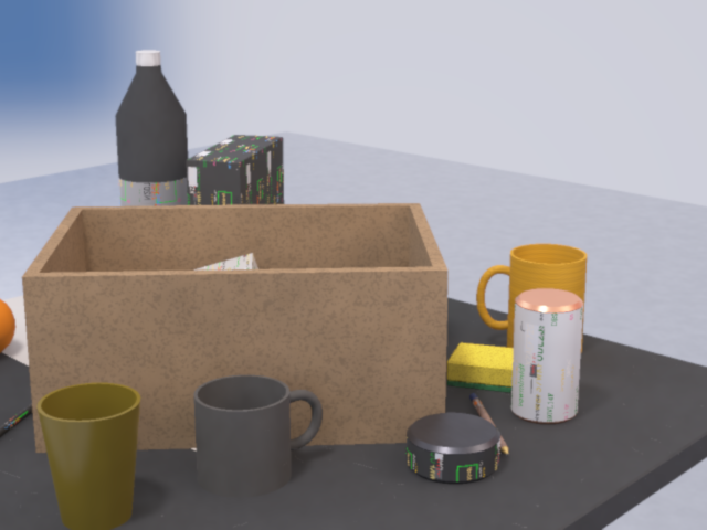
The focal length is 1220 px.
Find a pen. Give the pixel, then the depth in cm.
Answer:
[3,430], 117.7 cm

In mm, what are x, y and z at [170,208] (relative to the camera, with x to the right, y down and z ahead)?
(-198, -62, 1338)

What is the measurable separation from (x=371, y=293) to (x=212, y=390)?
0.549 feet

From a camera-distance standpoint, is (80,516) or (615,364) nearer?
(80,516)

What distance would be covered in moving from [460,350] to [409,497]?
29.2 centimetres

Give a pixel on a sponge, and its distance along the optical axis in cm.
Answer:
(481,368), 127.7 cm

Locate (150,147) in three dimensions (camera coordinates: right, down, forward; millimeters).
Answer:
(-248, -144, 1512)

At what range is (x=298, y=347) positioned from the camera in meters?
1.126

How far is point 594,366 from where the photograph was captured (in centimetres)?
134.8

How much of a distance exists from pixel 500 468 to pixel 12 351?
602 millimetres

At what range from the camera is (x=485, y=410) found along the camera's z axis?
1215 millimetres

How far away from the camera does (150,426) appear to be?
1.141 meters

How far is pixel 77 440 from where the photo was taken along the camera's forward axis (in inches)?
37.96

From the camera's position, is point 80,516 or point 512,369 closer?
point 80,516

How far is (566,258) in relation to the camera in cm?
140.4

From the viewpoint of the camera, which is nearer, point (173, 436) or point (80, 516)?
point (80, 516)

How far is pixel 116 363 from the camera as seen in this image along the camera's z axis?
1.122 meters

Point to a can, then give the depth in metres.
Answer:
(546,356), 1.173 metres

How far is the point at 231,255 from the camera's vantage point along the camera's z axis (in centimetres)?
135.5

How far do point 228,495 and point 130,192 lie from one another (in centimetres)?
58.4
